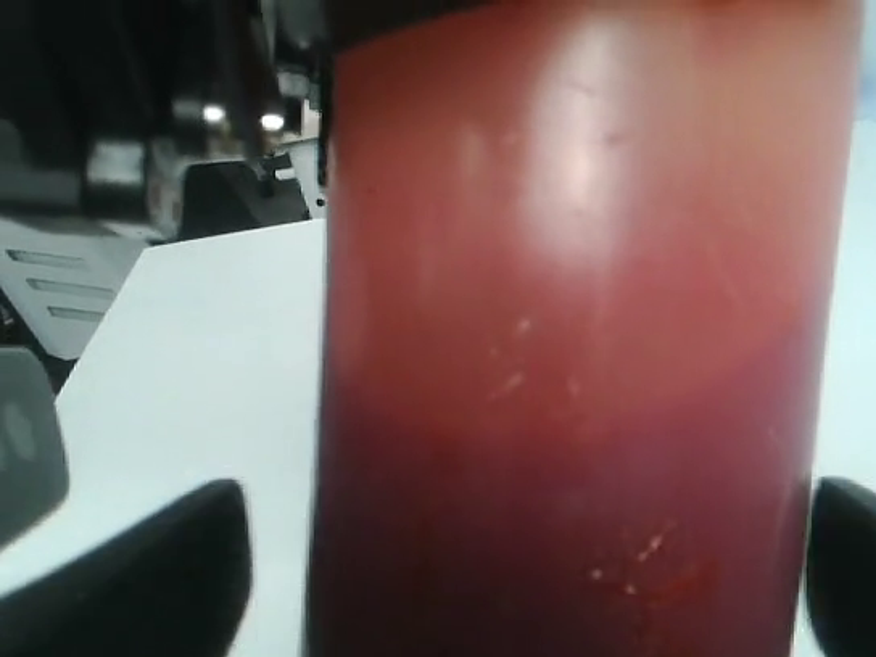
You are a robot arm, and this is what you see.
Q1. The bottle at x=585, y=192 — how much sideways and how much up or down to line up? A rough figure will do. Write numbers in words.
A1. one centimetre right, six centimetres up

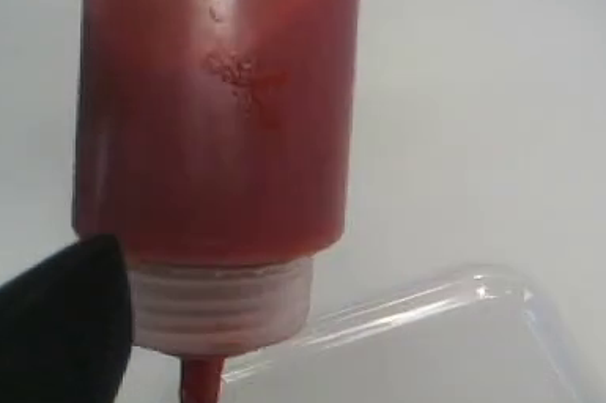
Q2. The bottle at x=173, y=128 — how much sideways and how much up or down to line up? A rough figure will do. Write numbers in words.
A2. four centimetres left, two centimetres up

